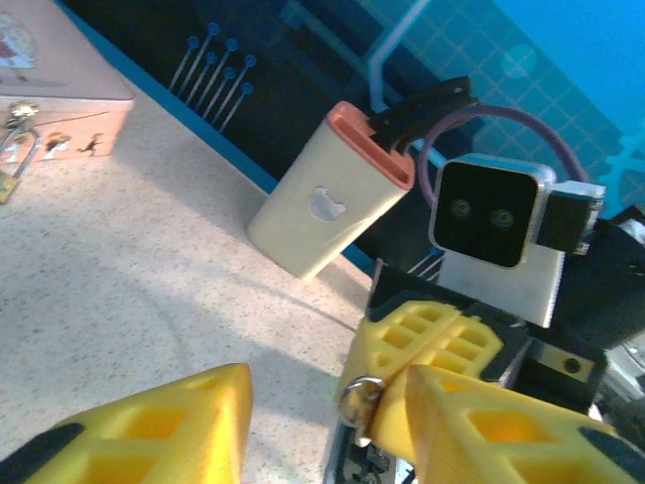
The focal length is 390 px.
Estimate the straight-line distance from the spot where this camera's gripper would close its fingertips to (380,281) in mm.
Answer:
106

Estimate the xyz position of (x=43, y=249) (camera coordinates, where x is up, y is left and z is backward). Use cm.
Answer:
(-0.7, 25.6, -35.6)

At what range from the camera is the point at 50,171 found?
0.41 meters

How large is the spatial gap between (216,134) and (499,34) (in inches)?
18.23

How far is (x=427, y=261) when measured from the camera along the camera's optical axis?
71.1 cm

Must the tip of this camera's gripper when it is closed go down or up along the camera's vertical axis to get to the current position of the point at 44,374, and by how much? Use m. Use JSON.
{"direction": "down", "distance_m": 0.067}

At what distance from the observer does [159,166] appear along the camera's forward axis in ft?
1.73

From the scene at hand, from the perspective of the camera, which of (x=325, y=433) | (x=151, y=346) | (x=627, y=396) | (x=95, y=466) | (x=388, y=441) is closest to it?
(x=95, y=466)

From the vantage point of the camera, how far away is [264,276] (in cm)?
51.6

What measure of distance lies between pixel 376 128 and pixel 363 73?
0.14m

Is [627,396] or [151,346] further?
[627,396]

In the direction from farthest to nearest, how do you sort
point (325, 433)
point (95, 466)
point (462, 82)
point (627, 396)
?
1. point (627, 396)
2. point (462, 82)
3. point (325, 433)
4. point (95, 466)

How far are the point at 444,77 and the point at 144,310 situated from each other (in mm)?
501

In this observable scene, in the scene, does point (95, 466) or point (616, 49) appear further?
point (616, 49)

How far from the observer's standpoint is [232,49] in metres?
0.62

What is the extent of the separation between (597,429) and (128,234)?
1.464 ft

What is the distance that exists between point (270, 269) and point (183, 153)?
0.22 metres

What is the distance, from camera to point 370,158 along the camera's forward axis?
440 millimetres

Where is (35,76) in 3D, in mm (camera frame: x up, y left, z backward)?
(157, 272, -369)

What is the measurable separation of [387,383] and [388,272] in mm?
85

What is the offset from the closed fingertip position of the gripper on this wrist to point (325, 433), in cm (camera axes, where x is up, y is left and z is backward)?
(-17.1, -0.1, -32.6)

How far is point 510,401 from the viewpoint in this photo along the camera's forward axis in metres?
0.07

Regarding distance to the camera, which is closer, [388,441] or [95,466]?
[95,466]

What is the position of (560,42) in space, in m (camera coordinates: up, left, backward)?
(0.263, -0.316, -0.514)

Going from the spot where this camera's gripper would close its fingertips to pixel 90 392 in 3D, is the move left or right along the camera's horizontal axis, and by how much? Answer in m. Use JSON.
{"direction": "left", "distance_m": 0.185}

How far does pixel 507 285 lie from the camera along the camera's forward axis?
0.567 feet

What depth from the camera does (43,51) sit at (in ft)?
1.30
